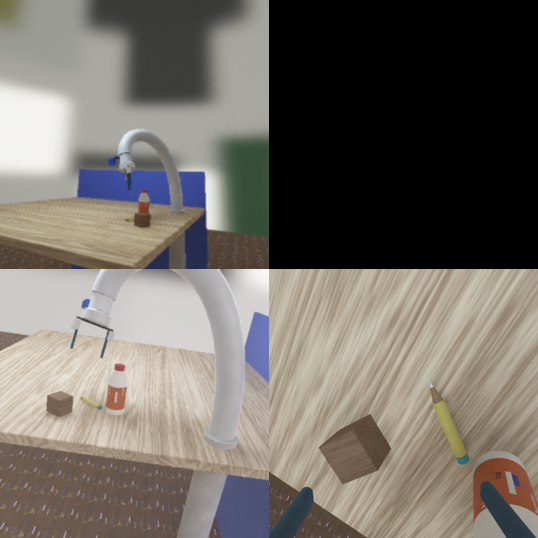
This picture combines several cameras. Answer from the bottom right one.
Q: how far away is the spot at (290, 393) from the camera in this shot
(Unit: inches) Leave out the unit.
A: 12.4
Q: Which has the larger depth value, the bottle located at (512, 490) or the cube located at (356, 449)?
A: cube
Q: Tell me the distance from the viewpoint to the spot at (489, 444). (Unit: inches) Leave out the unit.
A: 10.7
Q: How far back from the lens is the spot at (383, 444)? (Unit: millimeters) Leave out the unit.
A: 290
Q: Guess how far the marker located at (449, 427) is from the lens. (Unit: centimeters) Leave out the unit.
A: 26.2
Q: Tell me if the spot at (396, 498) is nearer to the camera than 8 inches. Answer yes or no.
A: No.
